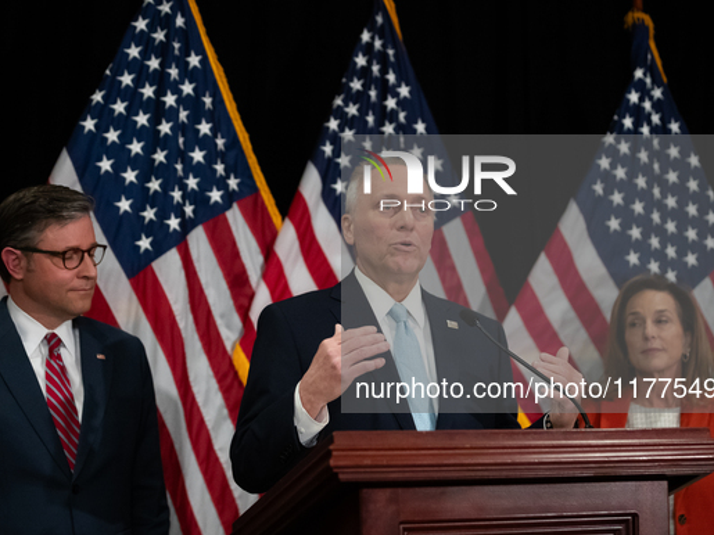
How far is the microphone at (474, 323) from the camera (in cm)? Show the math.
Opposite edges: (461, 311), (592, 425)
Real size across the view ~ 31.8 cm
Size in pixels = sqrt((592 - 461)**2 + (425 - 311)**2) = 174 px
Focal length ~ 840 px
Depth = focal length * real size / size in pixels = 840 * 31.8 / 174 = 153.5 cm
